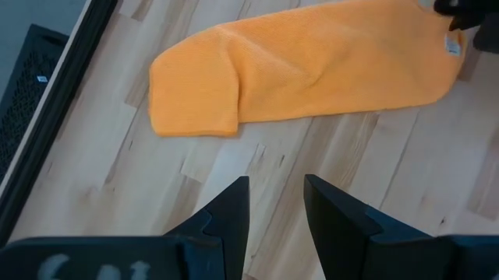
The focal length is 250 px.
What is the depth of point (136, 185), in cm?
34.5
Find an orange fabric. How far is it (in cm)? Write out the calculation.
Location: (351, 55)
Opposite edges: (150, 90), (463, 39)
Span in the image = √((463 - 150)² + (90 - 39)²) = 317 px
Real span ≈ 41.8 cm
Distance from the camera = focal length · real span / span in the image = 250 · 41.8 / 317 = 33.0 cm
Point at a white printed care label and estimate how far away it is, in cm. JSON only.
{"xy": [453, 47], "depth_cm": 32.4}
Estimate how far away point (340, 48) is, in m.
0.331
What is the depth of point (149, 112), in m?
0.350
